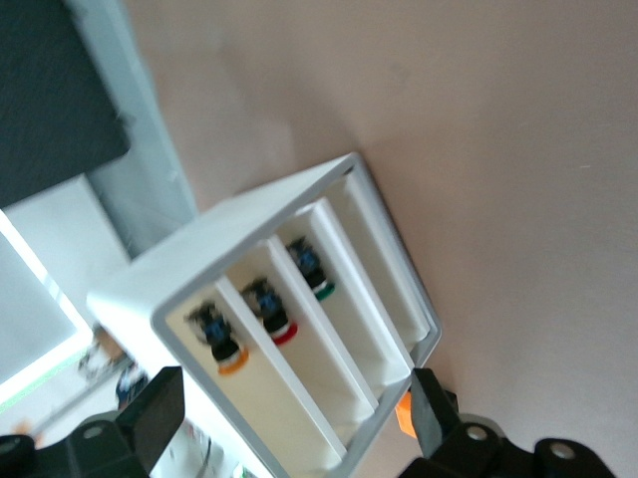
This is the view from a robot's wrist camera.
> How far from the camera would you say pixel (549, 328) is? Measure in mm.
420 mm
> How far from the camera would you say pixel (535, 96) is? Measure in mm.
307 mm
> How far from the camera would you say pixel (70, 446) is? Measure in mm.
98 mm
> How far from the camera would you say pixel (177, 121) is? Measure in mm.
694 mm
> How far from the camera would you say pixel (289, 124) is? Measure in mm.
510 mm
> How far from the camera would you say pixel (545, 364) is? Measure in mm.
453 mm
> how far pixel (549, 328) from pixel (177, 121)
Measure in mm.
658 mm
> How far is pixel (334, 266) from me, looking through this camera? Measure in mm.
460 mm
